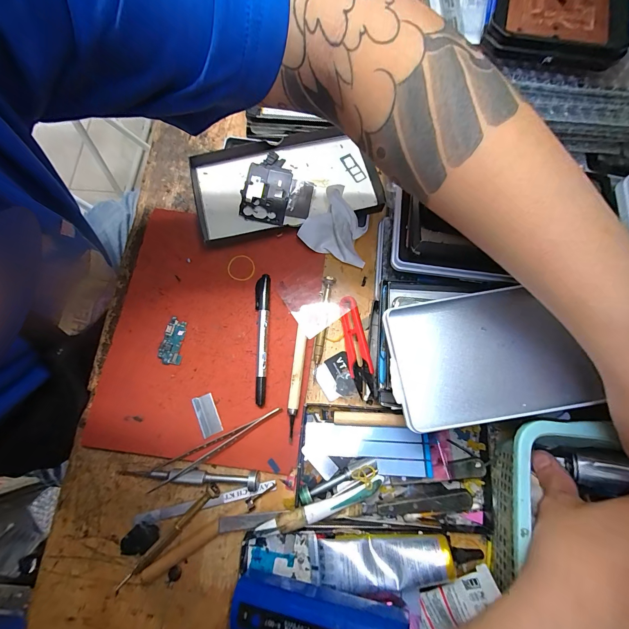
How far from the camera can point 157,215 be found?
0.342m

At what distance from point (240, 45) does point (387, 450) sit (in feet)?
1.000

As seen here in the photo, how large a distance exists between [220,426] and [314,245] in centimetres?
20.3

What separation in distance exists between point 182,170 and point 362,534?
1.374ft

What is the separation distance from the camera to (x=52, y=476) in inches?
15.15

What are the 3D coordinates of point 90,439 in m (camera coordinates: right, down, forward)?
(-0.207, 0.115, 0.281)

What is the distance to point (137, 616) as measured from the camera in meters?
0.252

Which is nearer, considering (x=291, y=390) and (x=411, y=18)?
(x=411, y=18)

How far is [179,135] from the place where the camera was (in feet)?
1.210

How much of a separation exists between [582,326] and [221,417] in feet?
0.915

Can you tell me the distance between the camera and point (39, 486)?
669 millimetres

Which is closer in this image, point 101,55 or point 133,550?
point 101,55

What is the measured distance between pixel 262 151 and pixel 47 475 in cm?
47.8

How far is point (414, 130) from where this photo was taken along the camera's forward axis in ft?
0.543

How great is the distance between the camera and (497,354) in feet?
0.814

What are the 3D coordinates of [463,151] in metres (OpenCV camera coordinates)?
(0.077, -0.085, 0.159)

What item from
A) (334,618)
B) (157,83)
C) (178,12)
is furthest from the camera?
(334,618)

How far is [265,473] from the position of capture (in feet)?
0.929

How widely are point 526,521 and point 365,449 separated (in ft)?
0.401

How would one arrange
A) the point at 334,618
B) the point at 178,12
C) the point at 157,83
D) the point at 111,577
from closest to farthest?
the point at 178,12
the point at 157,83
the point at 334,618
the point at 111,577

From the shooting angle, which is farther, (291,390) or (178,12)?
(291,390)

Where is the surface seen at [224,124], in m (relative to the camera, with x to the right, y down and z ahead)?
(-0.110, -0.233, 0.373)

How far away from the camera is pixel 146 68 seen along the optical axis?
0.526 ft
